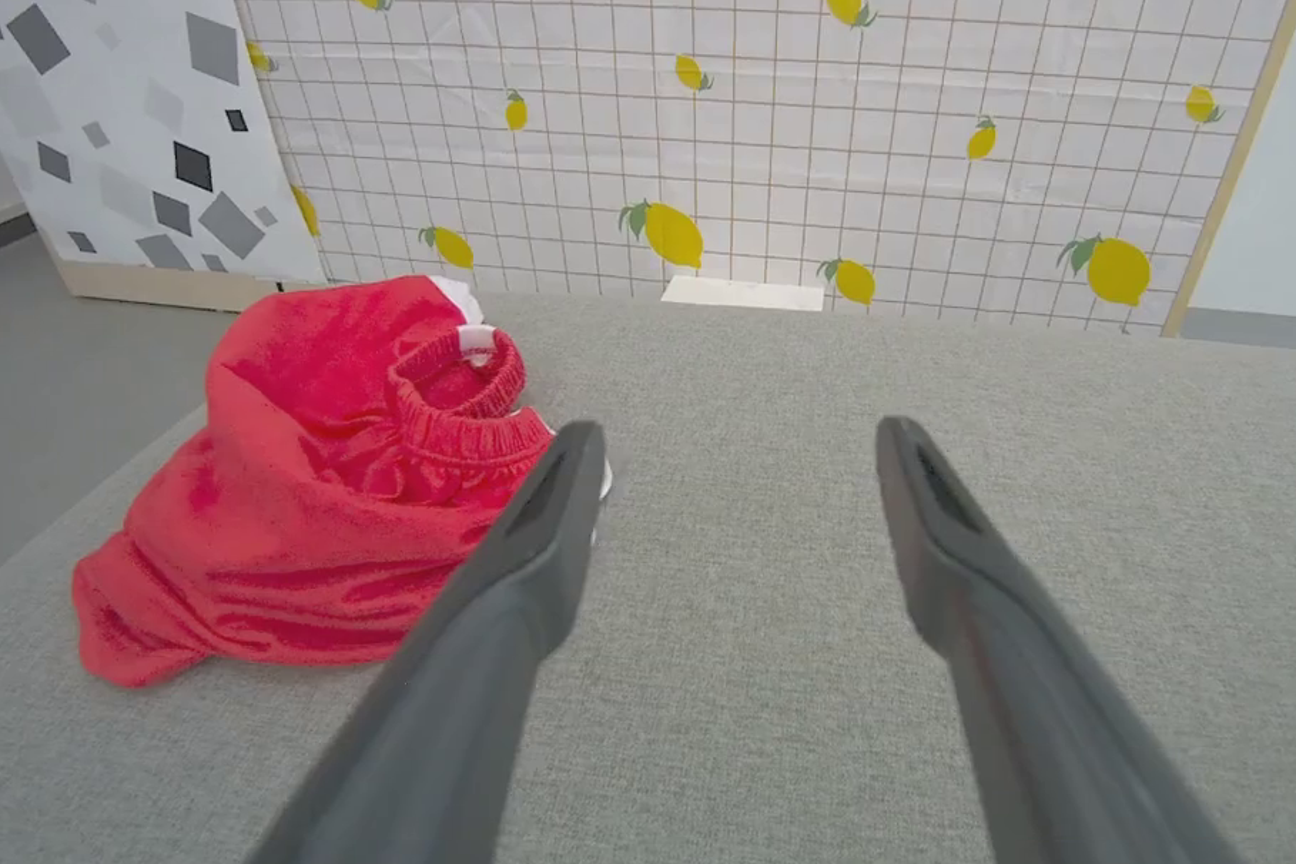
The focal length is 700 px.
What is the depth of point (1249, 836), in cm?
18.9
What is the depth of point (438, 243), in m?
1.03
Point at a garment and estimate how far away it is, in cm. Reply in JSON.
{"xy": [302, 526], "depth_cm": 21.3}
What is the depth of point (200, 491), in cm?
24.7
